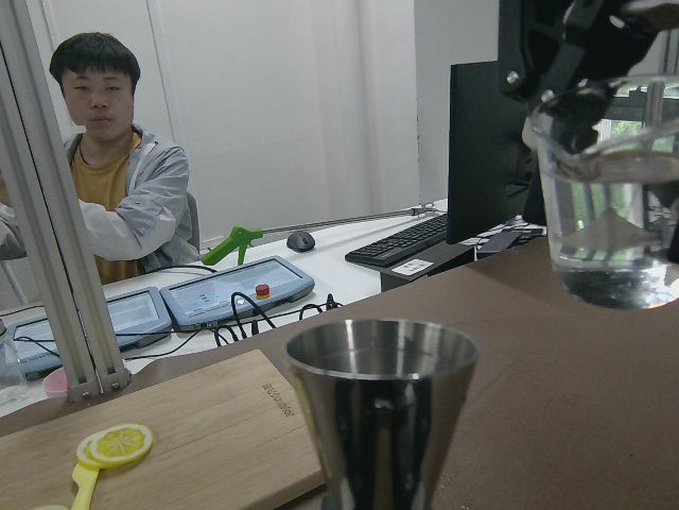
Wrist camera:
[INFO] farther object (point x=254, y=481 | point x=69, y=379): point x=69, y=379
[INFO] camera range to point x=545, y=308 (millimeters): 724
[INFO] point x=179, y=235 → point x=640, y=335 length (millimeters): 1225
